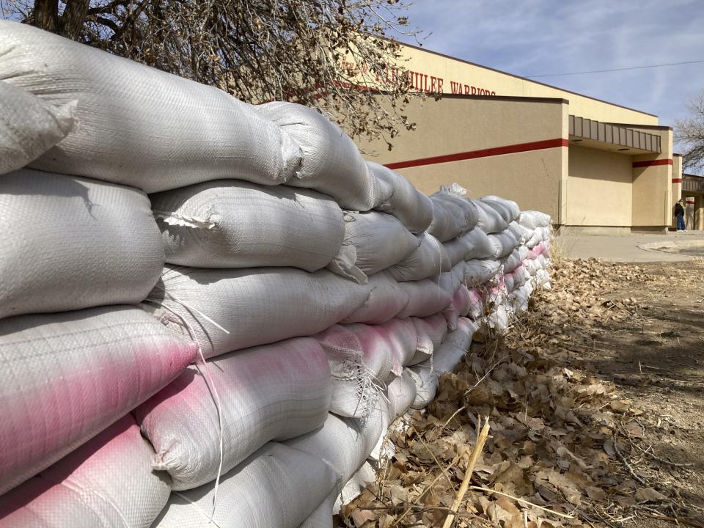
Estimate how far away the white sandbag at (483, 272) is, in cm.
376.0
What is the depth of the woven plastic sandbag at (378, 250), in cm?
200.0
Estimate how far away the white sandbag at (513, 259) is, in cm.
486.5
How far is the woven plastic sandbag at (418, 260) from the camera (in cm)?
252.3
